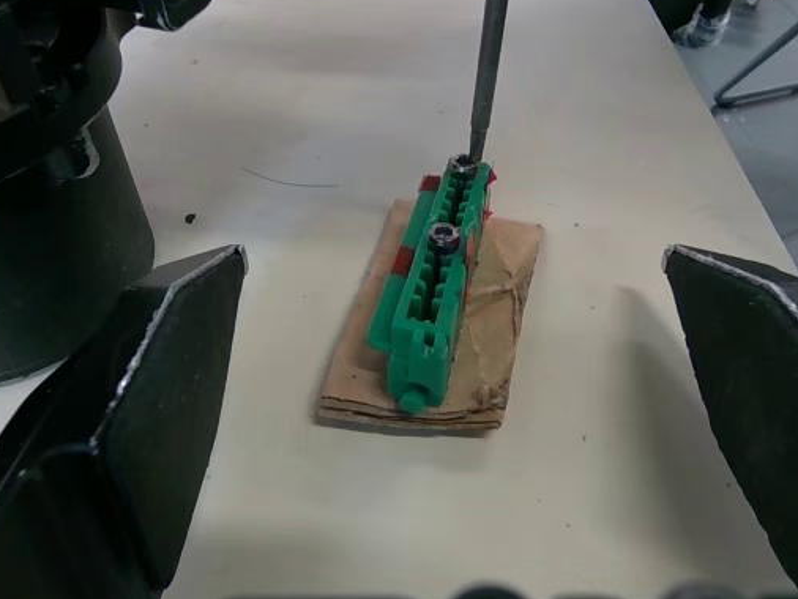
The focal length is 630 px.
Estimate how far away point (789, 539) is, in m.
0.068
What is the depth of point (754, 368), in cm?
7.6
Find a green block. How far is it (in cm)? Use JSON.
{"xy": [420, 306], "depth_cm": 9.6}
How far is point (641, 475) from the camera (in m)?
0.091
